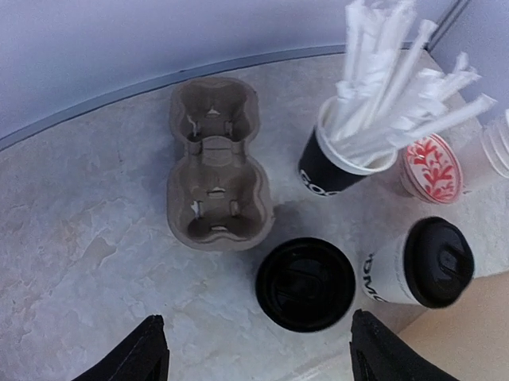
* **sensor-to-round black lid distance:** 0.252 m
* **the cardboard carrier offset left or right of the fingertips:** Left: 0.044 m
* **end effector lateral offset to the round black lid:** Right: 0.045 m
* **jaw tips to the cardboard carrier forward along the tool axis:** 0.215 m
